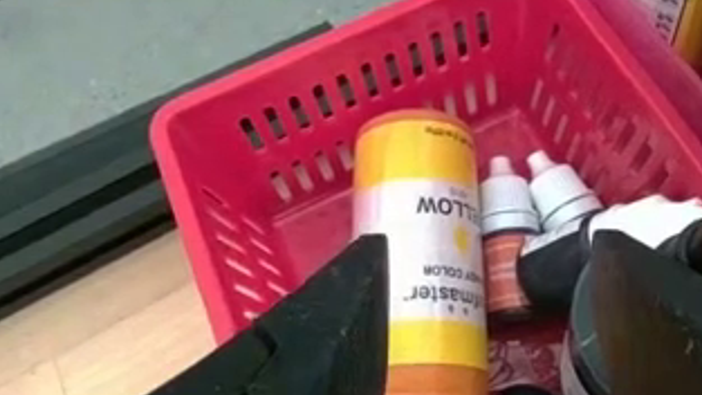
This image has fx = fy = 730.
[request] How much distance separates the camera from pixel (570,252)? Round it.
[reply] 6 in
[request] Would you say pixel (474,59) sits under 3 in away from the camera?
[reply] nope
[request] How far into the scene is pixel (539,337), counting from the camera? Round it.
[reply] 7 in
[request] Of pixel (252,115) and pixel (678,151), which lies nearer to the camera?
[reply] pixel (678,151)
[request] Estimate how far from the lens pixel (416,102) is. Round it.
[reply] 8 in
[request] What's the camera depth reading for pixel (104,261)? Round it.
[reply] 9 in
[request] how far is it pixel (252,115) to pixel (539,337)
Round it.
[reply] 4 in
[request] Checking: how far is pixel (474,59) from pixel (104,261)? Round it.
[reply] 5 in
